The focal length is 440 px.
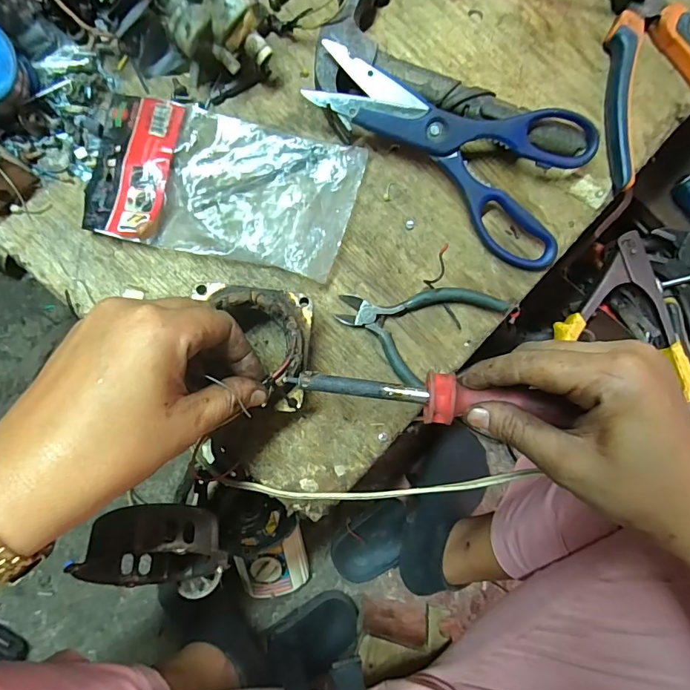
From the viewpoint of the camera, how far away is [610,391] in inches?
7.50

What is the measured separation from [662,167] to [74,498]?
702mm

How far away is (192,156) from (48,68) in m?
0.108

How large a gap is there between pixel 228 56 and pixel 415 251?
17.7 cm

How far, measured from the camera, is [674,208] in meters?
0.582

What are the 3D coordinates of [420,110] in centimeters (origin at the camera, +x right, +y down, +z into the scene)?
(5.0, -15.7, 29.6)

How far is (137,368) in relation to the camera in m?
0.181

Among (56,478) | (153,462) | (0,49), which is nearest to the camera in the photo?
(56,478)

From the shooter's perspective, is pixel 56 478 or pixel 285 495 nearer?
pixel 56 478

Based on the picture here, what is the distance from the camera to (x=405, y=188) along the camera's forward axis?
32.3 centimetres

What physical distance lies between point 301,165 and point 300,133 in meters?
0.025

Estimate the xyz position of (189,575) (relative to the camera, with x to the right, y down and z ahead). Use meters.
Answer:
(-0.112, 0.166, 0.317)

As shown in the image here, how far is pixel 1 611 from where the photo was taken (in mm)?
581

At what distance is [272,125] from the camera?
1.036ft

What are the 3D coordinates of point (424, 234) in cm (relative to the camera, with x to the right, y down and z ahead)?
(5.8, -8.1, 32.3)

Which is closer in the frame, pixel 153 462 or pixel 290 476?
pixel 153 462

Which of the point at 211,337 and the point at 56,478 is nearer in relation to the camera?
the point at 56,478

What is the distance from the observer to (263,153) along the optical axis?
0.314m

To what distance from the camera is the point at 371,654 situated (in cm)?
46.5

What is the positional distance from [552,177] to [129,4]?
31.5 centimetres

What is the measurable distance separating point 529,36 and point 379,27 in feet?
0.373

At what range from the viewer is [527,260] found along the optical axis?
0.323 metres

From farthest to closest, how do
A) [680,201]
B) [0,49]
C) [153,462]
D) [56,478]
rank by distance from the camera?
1. [680,201]
2. [0,49]
3. [153,462]
4. [56,478]
